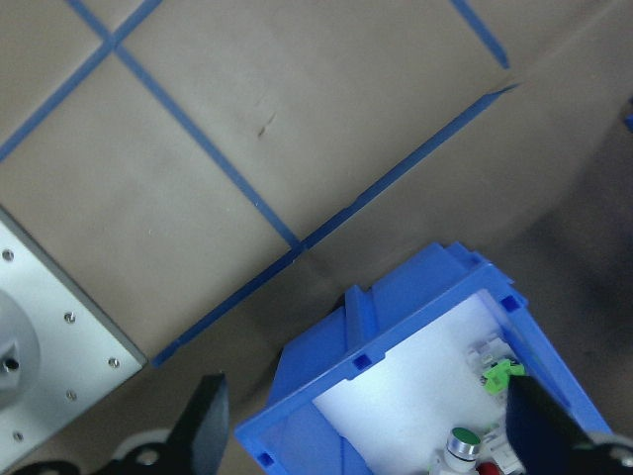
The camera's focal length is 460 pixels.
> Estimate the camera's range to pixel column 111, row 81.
About 0.381 metres.
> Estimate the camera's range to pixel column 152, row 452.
About 0.104 metres.
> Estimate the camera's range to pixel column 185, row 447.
About 0.106 metres.
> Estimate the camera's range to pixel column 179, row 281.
About 0.414 metres.
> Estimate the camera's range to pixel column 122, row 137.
About 0.390 metres.
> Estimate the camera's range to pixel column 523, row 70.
About 0.362 metres.
